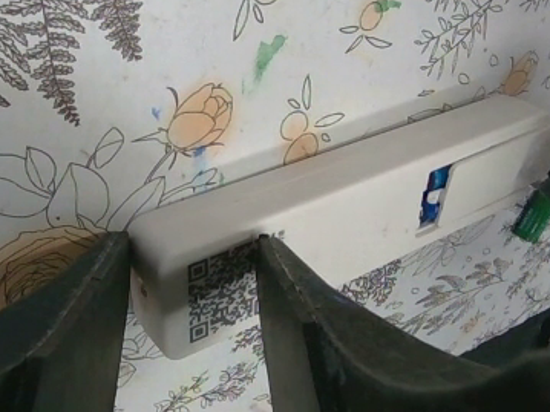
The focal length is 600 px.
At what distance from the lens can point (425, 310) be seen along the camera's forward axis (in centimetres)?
27.6

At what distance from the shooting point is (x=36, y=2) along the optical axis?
107 millimetres

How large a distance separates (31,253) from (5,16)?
0.054 metres

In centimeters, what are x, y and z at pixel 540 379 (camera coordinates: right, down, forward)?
(1.5, 1.0, 3.7)

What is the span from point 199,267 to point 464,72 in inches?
4.73

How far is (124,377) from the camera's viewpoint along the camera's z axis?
0.173 m

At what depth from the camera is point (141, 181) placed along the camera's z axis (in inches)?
5.65

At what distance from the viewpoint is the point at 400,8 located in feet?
0.568

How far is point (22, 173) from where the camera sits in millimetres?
122

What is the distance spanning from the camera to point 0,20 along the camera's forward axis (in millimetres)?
104

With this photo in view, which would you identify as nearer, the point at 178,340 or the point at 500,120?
the point at 178,340

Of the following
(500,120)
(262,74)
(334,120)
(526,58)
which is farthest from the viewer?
(526,58)

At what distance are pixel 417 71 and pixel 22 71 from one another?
124 millimetres

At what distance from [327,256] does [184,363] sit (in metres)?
0.057

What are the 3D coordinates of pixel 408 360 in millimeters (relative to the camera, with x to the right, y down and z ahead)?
(16, 19, 77)

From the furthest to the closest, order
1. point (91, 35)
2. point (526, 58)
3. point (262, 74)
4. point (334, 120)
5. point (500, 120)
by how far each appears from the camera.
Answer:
point (526, 58)
point (500, 120)
point (334, 120)
point (262, 74)
point (91, 35)

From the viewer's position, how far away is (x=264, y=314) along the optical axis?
132 millimetres

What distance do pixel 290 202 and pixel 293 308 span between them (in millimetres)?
59

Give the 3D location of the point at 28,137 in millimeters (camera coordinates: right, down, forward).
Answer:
(-51, -14, 119)

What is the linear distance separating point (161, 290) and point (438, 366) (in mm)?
80

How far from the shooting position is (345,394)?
66mm

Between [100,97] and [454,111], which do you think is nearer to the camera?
[100,97]

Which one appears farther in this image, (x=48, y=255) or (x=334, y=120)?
(x=334, y=120)
